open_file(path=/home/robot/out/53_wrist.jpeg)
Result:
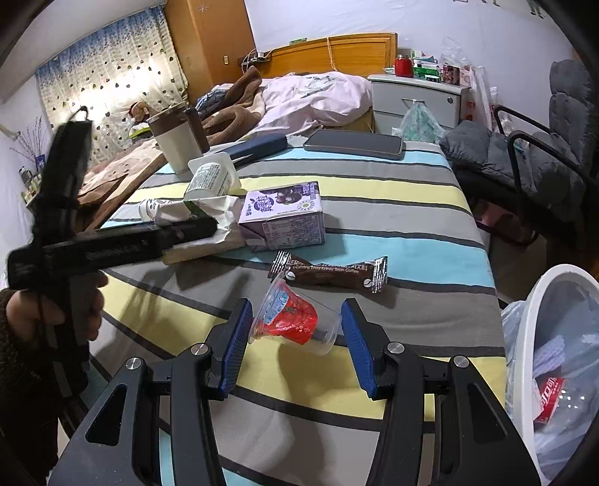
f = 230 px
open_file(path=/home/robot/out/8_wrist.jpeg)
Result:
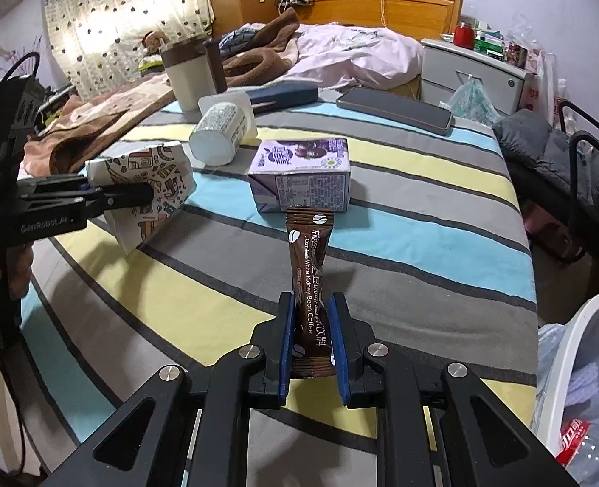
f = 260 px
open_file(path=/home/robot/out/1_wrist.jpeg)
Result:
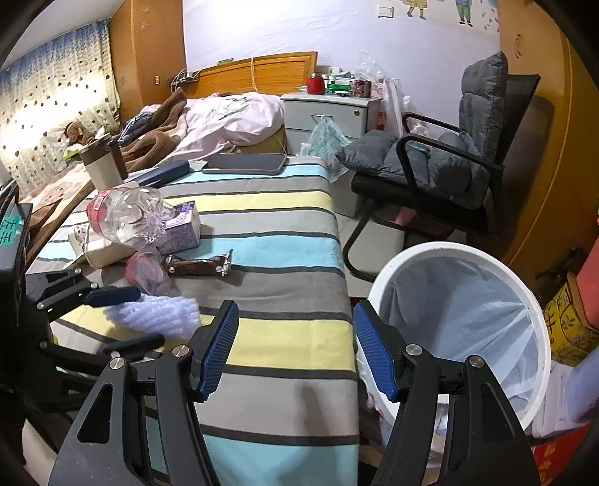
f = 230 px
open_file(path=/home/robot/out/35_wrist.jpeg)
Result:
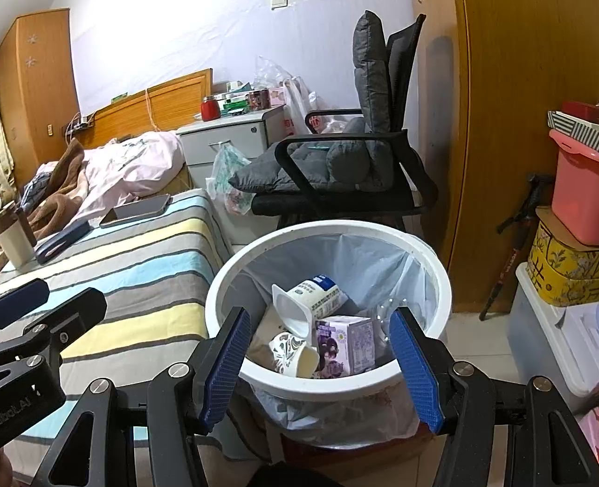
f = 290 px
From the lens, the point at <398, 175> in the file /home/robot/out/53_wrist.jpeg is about 26.0cm away.
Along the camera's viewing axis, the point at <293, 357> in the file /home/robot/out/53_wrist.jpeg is 13.5cm out.
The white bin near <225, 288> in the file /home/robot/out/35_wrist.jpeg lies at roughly 29.7cm from the camera.
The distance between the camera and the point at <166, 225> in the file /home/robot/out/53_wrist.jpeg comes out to 14.5cm.
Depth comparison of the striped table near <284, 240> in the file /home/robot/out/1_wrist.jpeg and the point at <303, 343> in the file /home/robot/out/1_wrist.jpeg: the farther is the striped table near <284, 240> in the file /home/robot/out/1_wrist.jpeg.
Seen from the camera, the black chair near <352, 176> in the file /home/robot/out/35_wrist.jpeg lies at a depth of 66.4cm.
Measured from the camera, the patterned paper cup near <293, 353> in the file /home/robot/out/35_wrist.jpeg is 24.5cm away.
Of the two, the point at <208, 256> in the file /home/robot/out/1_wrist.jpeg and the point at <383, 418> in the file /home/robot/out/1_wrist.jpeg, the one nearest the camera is the point at <383, 418> in the file /home/robot/out/1_wrist.jpeg.
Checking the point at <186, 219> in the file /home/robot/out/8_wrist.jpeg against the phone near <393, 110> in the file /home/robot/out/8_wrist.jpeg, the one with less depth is the point at <186, 219> in the file /home/robot/out/8_wrist.jpeg.
